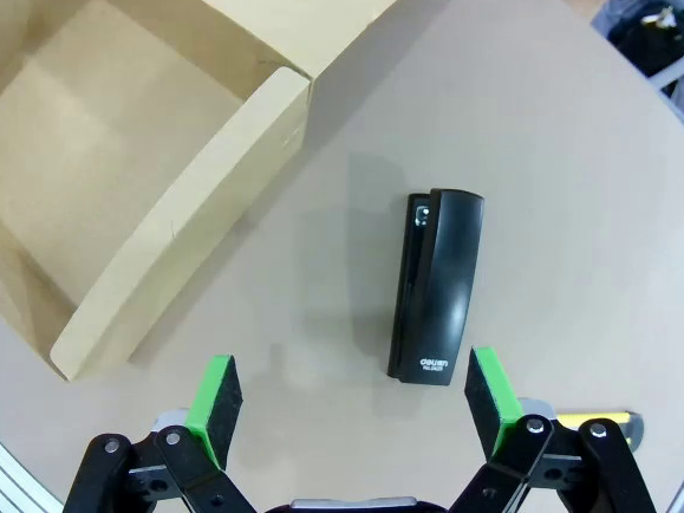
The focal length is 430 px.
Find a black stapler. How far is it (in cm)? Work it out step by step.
Pixel: (438, 289)
Endpoints: (424, 384), (447, 189)
Apparent size = sqrt((447 - 424)^2 + (384 - 189)^2) = 196 px
True size: about 10.9 cm
Distance from the camera = focal length * true size / apparent size = 430 * 10.9 / 196 = 23.9 cm
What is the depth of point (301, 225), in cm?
26.6
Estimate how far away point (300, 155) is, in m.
0.273
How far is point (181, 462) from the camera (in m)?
0.088
